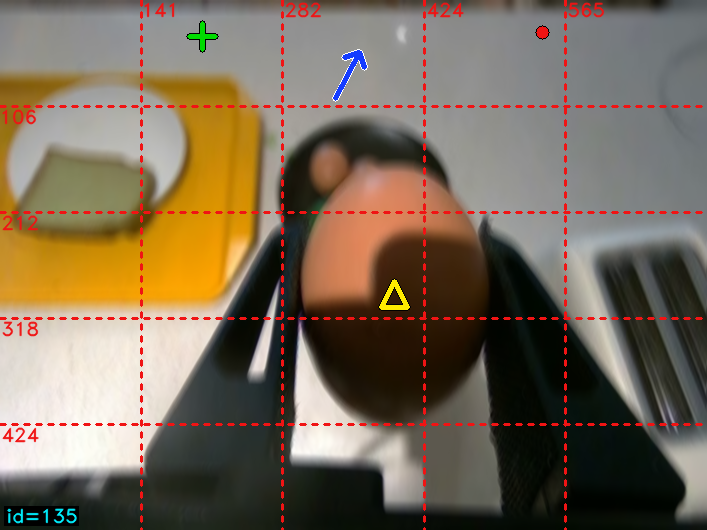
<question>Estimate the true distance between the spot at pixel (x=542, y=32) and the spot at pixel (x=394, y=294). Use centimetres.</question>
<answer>about 71.5 cm</answer>
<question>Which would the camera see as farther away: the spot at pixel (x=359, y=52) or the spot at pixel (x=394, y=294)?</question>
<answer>the spot at pixel (x=359, y=52)</answer>
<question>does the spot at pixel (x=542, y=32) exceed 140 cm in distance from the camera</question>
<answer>nope</answer>
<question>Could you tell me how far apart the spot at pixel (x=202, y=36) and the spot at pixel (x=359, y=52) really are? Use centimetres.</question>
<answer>about 21.3 cm</answer>
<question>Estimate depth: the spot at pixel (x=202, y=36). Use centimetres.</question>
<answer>about 63.9 cm</answer>
